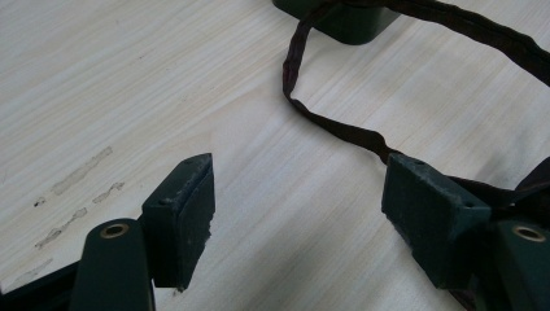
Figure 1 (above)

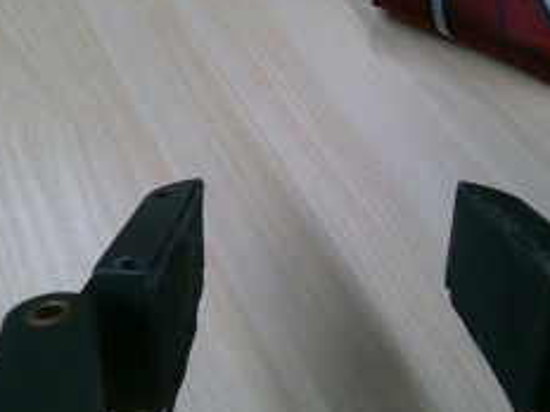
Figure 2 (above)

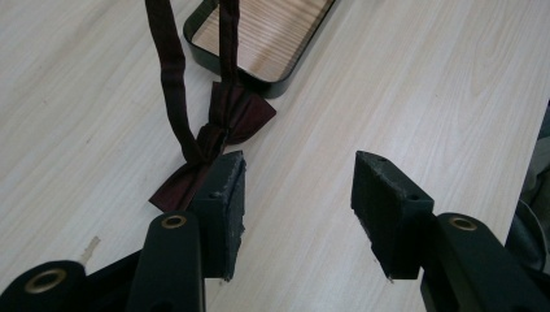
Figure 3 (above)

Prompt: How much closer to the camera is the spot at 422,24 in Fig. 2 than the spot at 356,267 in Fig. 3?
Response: 2.2 inches.

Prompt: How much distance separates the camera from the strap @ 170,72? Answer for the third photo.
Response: Roughly 6.1 inches.

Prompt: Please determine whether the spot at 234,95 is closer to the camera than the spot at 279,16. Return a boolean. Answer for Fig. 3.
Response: True

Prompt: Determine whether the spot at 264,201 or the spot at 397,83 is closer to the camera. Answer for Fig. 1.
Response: The spot at 264,201.

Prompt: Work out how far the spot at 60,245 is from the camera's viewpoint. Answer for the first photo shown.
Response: Roughly 5.7 inches.

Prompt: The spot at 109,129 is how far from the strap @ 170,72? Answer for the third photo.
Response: Roughly 4.5 inches.

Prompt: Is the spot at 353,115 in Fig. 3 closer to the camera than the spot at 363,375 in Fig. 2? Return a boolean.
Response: False

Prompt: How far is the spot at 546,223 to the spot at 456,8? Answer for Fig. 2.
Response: Roughly 3.8 inches.

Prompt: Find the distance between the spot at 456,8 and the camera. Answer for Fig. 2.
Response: Roughly 6.0 inches.

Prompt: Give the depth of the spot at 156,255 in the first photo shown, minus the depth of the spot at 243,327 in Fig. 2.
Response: -3.0 inches.

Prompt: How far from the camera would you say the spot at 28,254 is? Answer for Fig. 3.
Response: Roughly 8.0 inches.

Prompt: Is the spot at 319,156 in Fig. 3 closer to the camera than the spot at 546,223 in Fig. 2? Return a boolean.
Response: False

